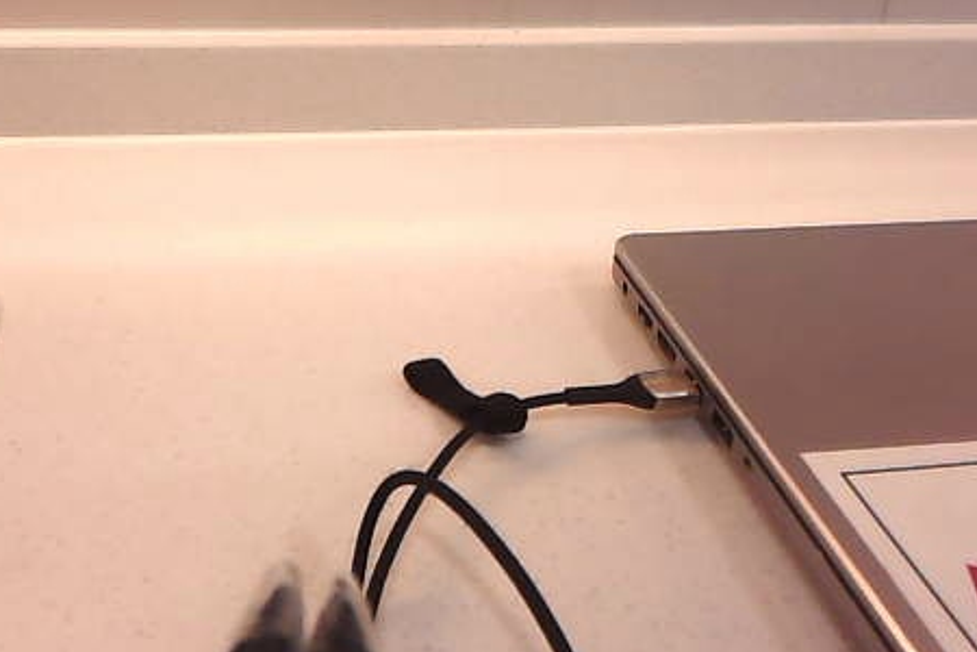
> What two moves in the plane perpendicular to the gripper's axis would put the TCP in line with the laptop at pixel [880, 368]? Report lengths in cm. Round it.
right: 15, then down: 11
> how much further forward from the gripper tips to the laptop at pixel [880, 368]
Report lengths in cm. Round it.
18
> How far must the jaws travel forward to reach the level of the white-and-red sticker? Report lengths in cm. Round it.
11
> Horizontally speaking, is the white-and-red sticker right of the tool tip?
yes
